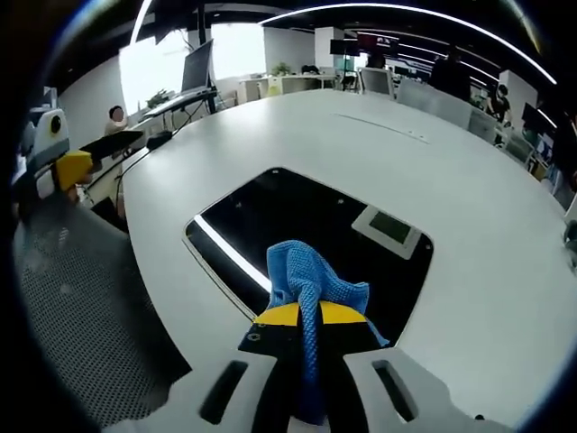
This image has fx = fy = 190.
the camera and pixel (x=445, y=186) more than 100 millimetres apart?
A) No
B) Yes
B

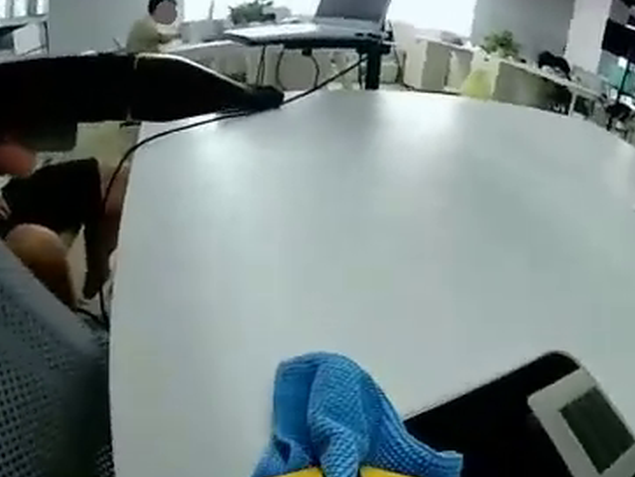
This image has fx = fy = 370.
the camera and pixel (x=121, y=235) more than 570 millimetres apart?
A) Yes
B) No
B

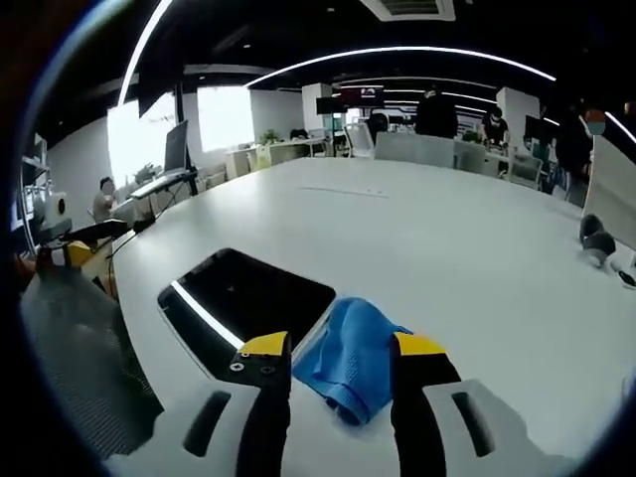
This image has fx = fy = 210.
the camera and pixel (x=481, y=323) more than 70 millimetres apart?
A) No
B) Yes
B

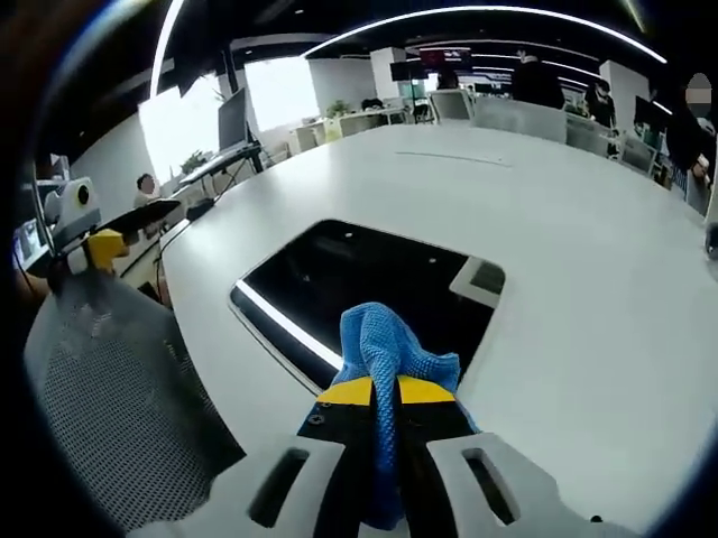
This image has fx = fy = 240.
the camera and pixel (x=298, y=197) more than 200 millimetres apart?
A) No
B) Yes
B

